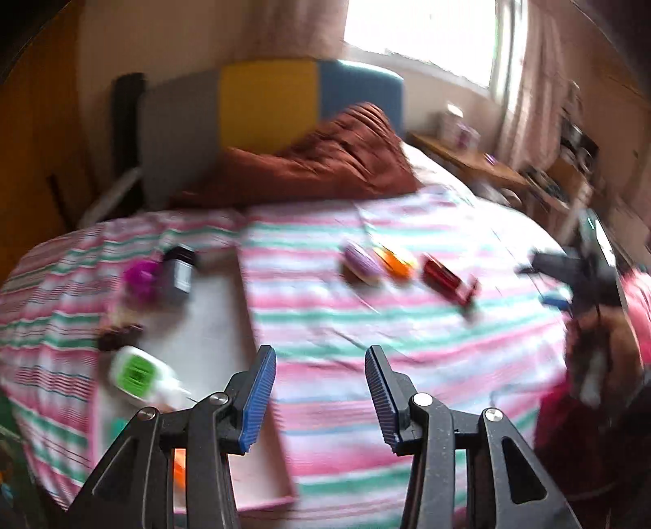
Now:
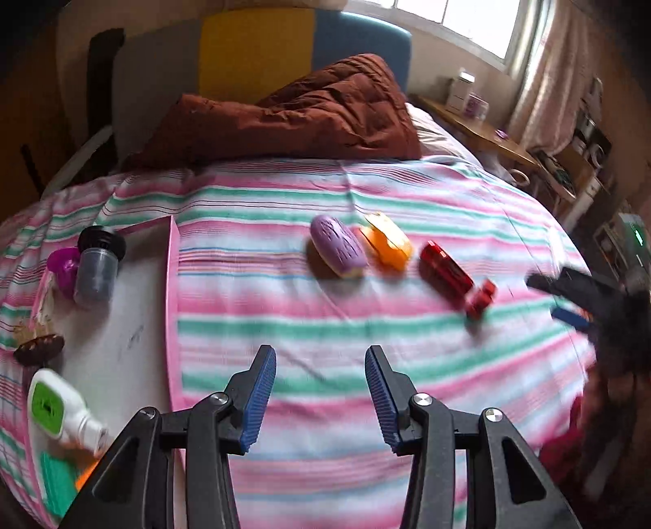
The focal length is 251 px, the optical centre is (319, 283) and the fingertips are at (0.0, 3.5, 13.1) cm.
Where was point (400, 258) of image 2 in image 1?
[407, 269]
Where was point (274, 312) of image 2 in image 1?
[322, 307]
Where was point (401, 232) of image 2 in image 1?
[406, 251]
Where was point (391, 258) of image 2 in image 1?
[400, 269]
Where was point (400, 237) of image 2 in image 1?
[406, 255]
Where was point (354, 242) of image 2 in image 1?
[372, 259]
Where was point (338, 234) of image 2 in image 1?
[361, 253]
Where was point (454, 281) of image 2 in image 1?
[449, 283]
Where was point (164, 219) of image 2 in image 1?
[227, 246]
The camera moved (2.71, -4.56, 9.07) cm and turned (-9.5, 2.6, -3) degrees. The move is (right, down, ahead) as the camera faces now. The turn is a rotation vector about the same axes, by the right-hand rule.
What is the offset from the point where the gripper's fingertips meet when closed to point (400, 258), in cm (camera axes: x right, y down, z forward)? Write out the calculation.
In image 1: (407, 269)
Lens distortion: small
Corrected for the turn = (407, 269) rotated by (9.5, -2.6, 3) degrees = (398, 231)
Parallax in y = 231 - 258 = -27 px
Pixels from centre = 231 - 283 = -52 px
Depth = (focal length * move down - pixels from centre * move ahead) / parallax = (251 * (-4.56) - (-52) * 9.07) / (-27) = (-1144.56 - (-471.64)) / (-27) = -672.92 / (-27) = 24.9 cm
Right of the camera ~ 8.4 cm
Down from the camera ~ -2.6 cm
From the fingertips = (right, down, depth) - fingertips = (8.4, -2.6, 24.9) - (0.0, 3.5, 13.1) = (8.4, -6.1, 11.8) cm
Between the fingers? no
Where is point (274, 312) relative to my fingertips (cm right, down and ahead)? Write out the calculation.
In image 1: (322, 307)
Lens distortion: small
Corrected for the turn = (322, 307) rotated by (9.5, -2.6, 3) degrees = (310, 265)
Parallax in y = 265 - 312 = -47 px
Pixels from centre = 265 - 283 = -18 px
Depth = (focal length * move down - pixels from centre * move ahead) / parallax = (251 * (-4.56) - (-18) * 9.07) / (-47) = (-1144.56 - (-163.26)) / (-47) = -981.3 / (-47) = 20.9 cm
Right of the camera = (x - centre x) * depth / focal length = (274 - 319) * 20.9 / 251 = -3.7 cm
Down from the camera = (y - centre y) * depth / focal length = (312 - 283) * 20.9 / 251 = 2.4 cm
From the fingertips = (right, down, depth) - fingertips = (-3.7, 2.4, 20.9) - (0.0, 3.5, 13.1) = (-3.7, -1.1, 7.8) cm
Between the fingers? no
